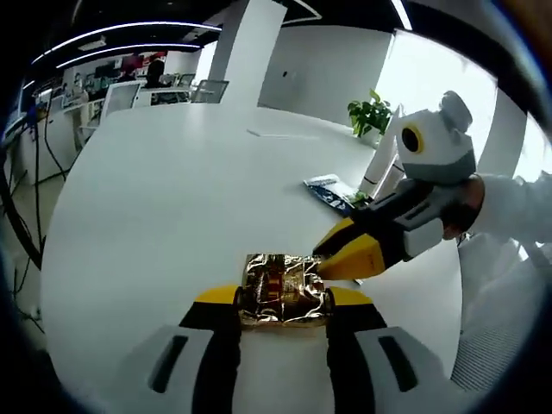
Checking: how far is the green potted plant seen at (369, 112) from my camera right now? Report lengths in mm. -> I'd estimate 907 mm.
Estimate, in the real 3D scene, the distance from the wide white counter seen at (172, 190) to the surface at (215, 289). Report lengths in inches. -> roughly 6.0 in
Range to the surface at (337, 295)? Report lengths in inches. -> About 3.6 in.
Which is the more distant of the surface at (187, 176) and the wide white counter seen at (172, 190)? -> The surface at (187, 176) is further away.
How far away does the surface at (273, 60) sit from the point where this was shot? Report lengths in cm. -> 282.4 cm, roughly.
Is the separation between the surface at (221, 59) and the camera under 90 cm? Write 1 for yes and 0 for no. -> 0
